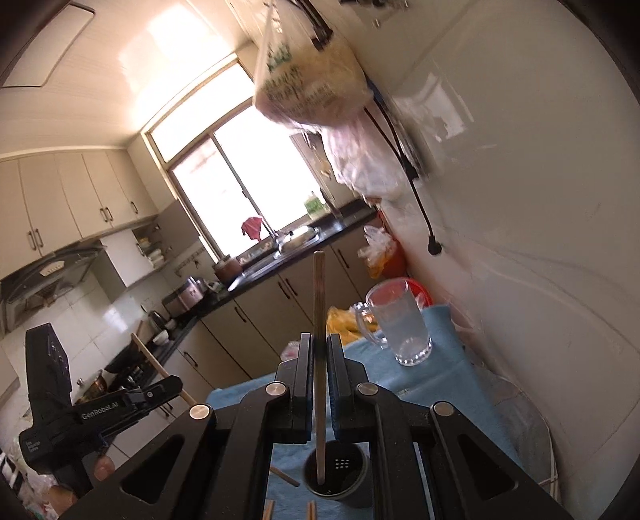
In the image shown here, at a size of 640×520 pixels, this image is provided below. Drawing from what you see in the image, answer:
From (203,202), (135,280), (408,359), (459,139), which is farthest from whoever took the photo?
(203,202)

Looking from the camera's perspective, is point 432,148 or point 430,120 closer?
point 430,120

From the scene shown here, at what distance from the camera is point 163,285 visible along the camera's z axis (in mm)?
2099

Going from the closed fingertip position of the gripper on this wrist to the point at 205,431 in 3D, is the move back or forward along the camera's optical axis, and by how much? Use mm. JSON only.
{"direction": "back", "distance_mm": 70}

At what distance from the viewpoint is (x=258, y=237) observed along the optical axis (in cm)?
180.2

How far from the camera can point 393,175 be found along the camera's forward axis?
514 mm

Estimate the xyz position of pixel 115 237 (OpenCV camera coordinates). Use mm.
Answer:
(-1532, -300, 1398)

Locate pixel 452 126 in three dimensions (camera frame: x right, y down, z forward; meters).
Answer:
(0.183, -0.200, 0.245)

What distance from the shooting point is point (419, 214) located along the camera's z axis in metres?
0.62

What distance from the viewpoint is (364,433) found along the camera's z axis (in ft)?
0.22

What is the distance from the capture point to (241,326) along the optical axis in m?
1.66

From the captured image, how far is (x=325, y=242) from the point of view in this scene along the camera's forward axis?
142.9cm

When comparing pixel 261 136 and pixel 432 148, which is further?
pixel 261 136

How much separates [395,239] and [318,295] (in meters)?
1.19

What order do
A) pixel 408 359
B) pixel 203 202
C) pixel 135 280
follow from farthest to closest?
1. pixel 203 202
2. pixel 135 280
3. pixel 408 359

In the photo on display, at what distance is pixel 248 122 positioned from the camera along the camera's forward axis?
173.2 cm

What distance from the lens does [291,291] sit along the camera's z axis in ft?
5.08

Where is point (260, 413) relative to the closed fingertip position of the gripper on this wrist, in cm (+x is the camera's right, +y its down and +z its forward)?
(-1.9, 0.7, -6.0)

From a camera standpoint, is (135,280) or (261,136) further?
(261,136)

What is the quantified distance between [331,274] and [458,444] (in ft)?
4.75

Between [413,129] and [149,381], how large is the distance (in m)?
1.50

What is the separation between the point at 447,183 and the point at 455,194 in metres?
0.02

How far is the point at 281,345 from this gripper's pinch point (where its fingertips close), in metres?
1.66

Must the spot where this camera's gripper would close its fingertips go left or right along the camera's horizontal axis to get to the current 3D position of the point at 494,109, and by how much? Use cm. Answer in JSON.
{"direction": "right", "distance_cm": 17.7}

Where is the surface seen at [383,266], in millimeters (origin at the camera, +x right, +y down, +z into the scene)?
(343, -51, 1214)

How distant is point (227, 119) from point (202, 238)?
3.598 ft

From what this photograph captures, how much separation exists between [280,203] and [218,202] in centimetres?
57.2
